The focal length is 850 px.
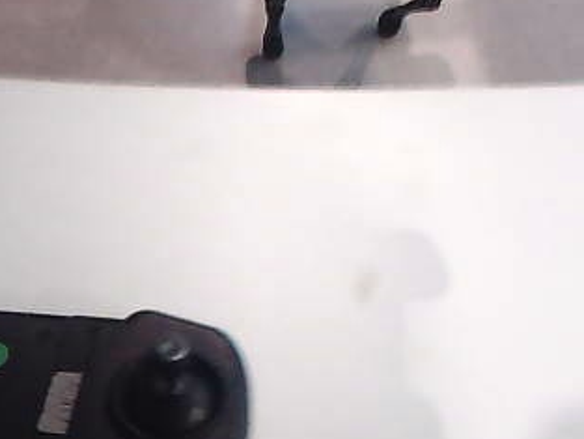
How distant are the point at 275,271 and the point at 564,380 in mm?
99

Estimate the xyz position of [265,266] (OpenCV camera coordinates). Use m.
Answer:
(-0.009, 0.016, 0.293)

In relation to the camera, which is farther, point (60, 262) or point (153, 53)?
point (153, 53)

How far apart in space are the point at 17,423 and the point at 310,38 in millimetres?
1482

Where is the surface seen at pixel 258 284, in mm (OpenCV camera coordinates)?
(-11, 22, 287)

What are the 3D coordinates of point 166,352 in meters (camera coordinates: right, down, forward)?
(-0.032, 0.034, 0.215)

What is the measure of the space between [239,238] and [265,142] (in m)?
0.054

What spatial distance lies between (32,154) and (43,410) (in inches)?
5.44

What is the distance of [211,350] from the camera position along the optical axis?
0.219 meters

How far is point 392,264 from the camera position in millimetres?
297

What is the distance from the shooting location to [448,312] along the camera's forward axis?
284mm

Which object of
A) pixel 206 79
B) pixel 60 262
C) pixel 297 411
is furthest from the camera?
pixel 206 79

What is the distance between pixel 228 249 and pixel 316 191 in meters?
0.045

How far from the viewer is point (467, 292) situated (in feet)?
0.952

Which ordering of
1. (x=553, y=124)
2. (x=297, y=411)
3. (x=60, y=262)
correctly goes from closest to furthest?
(x=297, y=411) → (x=60, y=262) → (x=553, y=124)

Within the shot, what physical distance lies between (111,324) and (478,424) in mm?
113

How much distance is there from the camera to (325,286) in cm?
28.8

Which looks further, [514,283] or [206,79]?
[206,79]

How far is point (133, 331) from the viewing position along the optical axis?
224 millimetres

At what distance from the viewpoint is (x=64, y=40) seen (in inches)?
62.83

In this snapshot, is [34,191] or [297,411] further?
[34,191]

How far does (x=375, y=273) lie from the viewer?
0.294 meters

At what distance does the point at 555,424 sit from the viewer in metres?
0.257
